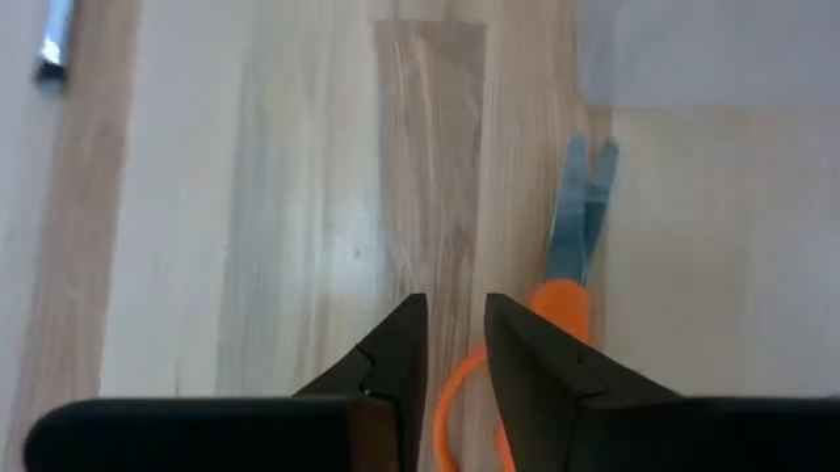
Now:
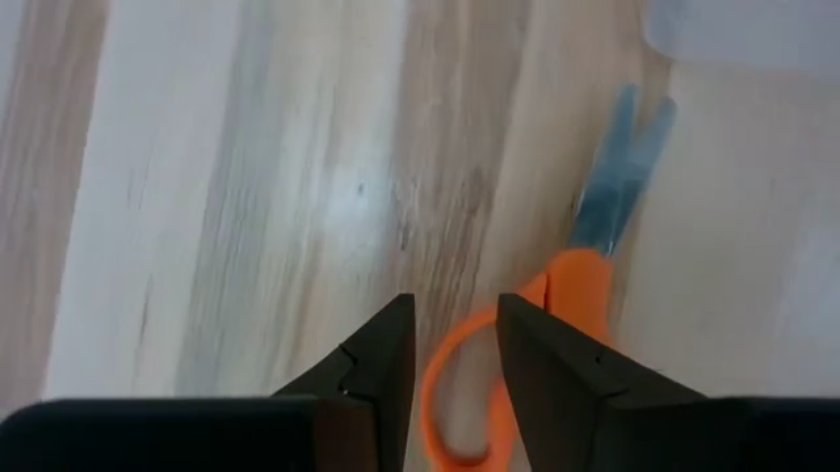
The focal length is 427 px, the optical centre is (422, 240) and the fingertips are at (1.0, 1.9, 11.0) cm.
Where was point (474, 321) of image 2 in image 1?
[472, 358]
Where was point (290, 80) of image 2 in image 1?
[285, 167]
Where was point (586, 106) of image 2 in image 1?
[542, 159]
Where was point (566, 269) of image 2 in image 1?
[547, 300]
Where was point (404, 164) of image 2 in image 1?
[393, 227]
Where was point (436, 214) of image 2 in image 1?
[427, 266]
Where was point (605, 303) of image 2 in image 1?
[585, 326]
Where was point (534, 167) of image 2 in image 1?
[506, 214]
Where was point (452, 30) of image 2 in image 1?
[419, 110]
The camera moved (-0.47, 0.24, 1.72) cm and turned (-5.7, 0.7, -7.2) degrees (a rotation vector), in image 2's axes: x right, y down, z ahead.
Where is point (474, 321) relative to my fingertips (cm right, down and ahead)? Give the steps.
Same point in image 1: (472, 358)
Lens distortion: small
Without the rotation = (472, 358) rotated by (5.7, -0.7, 7.2) degrees = (453, 318)
Parallax in x = 453 - 474 = -21 px
Pixels from centre = 453 - 422 = 31 px
Depth = (focal length * move right - pixels from centre * move ahead) / parallax = (427 * (-0.47) - 31 * 1.72) / (-21) = (-200.69 - 53.32) / (-21) = -254.01 / (-21) = 12.1 cm
Right of the camera = (x - centre x) * depth / focal length = (474 - 422) * 12.1 / 427 = 1.5 cm
Down from the camera = (y - centre y) * depth / focal length = (321 - 240) * 12.1 / 427 = 2.3 cm
Offset = (right, down, depth) - fingertips = (1.5, 2.3, 12.1) - (1.0, 1.9, 11.0) = (0.5, 0.4, 1.1) cm
Between the fingers? maybe
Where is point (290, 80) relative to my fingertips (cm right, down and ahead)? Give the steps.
Same point in image 1: (285, 167)
Lens distortion: small
Without the rotation = (285, 167) rotated by (5.7, -0.7, 7.2) degrees = (289, 104)
Parallax in y = 104 - 80 = 24 px
Pixels from centre = 104 - 240 = -136 px
Depth = (focal length * move down - pixels from centre * move ahead) / parallax = (427 * 0.24 - (-136) * 1.72) / 24 = (102.48 - (-233.92)) / 24 = 336.4 / 24 = 14.0 cm
Right of the camera = (x - centre x) * depth / focal length = (290 - 422) * 14.0 / 427 = -4.3 cm
Down from the camera = (y - centre y) * depth / focal length = (80 - 240) * 14.0 / 427 = -5.2 cm
Offset = (right, down, depth) - fingertips = (-4.3, -5.2, 14.0) - (1.0, 1.9, 11.0) = (-5.3, -7.1, 3.0) cm
Between the fingers? no
